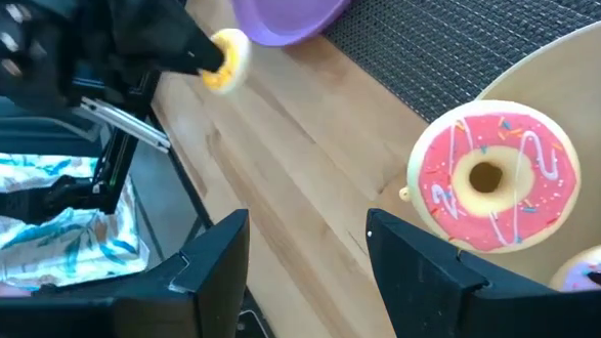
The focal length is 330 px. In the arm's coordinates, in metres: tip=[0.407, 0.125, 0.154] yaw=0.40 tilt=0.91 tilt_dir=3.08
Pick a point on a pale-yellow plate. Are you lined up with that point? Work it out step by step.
Pale-yellow plate: at (571, 81)
Going straight down, the gripper lands at: (454, 207)
Offset right in the image ≈ 0.043 m
Offset up in the image ≈ 0.066 m
Image right, in the arm's axes = (cos(yaw), sin(yaw)) = (cos(0.40), sin(0.40)) = (0.921, 0.389)
Image up, in the arm's axes = (-sin(yaw), cos(yaw)) = (-0.389, 0.921)
Move = offset right · image right + offset up · image up = 0.043 · (0.921, 0.389) + 0.066 · (-0.389, 0.921) = (0.014, 0.078) m
Target = tip + move = (0.407, 0.125) + (0.014, 0.078) = (0.421, 0.203) m
Length of the move = √(0.014² + 0.078²) = 0.079 m
Lined up (within 0.02 m)? 0.079 ≥ 0.02, so no
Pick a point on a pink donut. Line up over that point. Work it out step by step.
Pink donut: at (491, 182)
Going straight down, the gripper lands at: (454, 207)
Offset right in the image ≈ 0.014 m
Offset up in the image ≈ 0.013 m
Image right, in the arm's axes = (cos(yaw), sin(yaw)) = (cos(0.40), sin(0.40)) = (0.921, 0.389)
Image up, in the arm's axes = (-sin(yaw), cos(yaw)) = (-0.389, 0.921)
Move = offset right · image right + offset up · image up = 0.014 · (0.921, 0.389) + 0.013 · (-0.389, 0.921) = (0.008, 0.017) m
Target = tip + move = (0.407, 0.125) + (0.008, 0.017) = (0.415, 0.142) m
Length of the move = √(0.008² + 0.017²) = 0.019 m
Already lined up (within 0.02 m)? 0.019 < 0.02, so yes
